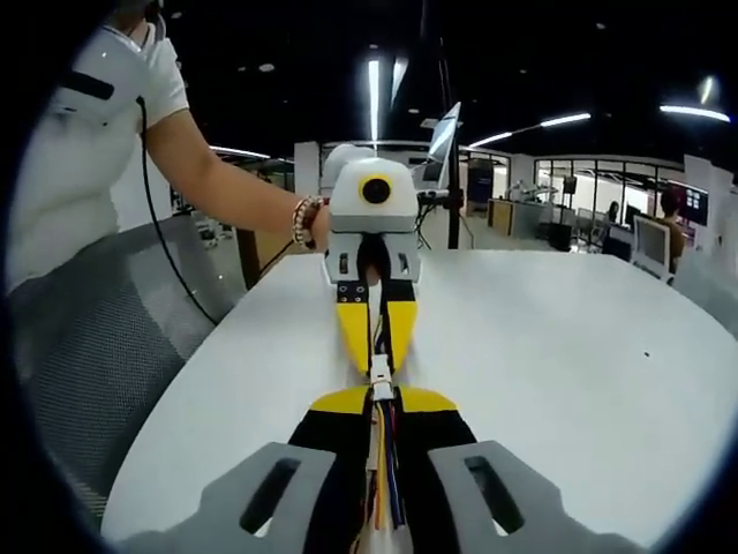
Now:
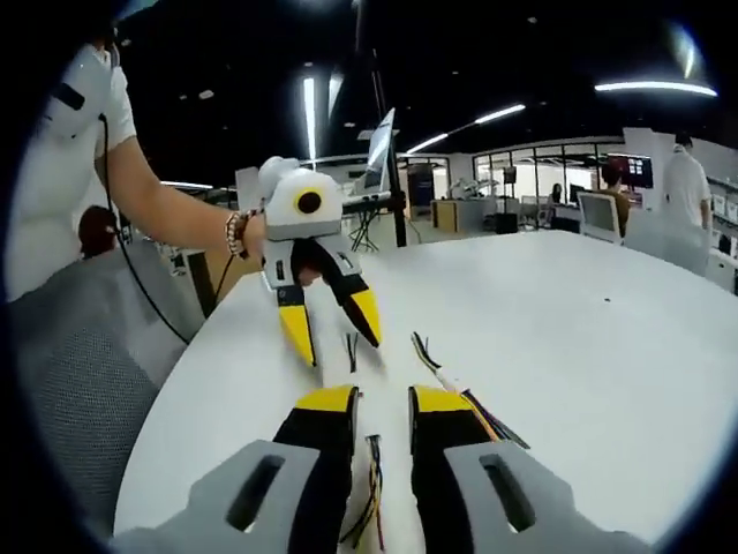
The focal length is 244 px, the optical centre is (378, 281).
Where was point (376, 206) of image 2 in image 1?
[433, 202]
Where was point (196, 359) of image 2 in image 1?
[223, 342]
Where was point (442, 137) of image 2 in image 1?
[506, 135]
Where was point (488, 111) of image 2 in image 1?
[554, 115]
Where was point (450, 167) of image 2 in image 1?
[511, 167]
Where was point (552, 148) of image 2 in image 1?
[614, 163]
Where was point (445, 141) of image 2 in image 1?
[509, 140]
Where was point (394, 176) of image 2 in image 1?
[455, 170]
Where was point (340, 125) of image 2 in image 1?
[404, 110]
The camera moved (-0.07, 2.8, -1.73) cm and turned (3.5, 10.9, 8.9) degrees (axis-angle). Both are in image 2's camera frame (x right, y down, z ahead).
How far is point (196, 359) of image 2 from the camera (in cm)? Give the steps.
Match in image 1: (223, 342)
Lens distortion: too large to triangulate
Depth by eye: about 22.3 cm
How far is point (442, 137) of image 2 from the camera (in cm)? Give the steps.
Match in image 1: (506, 135)
Lens distortion: too large to triangulate
Depth by eye: about 516.4 cm
